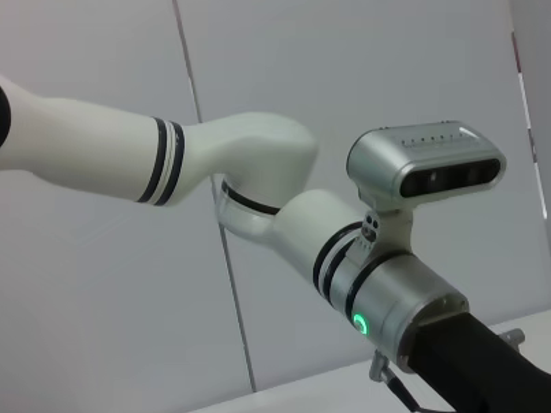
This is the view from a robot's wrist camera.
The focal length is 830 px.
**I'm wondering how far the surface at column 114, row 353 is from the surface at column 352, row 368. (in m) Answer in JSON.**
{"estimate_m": 0.260}

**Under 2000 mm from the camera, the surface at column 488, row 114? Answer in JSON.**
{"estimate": true}

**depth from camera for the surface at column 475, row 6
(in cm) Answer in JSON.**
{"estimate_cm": 99.2}

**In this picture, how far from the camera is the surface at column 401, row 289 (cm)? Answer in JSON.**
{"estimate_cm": 51.6}

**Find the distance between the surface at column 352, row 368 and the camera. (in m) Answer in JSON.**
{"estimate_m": 0.935}

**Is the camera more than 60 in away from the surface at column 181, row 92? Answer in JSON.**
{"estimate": false}

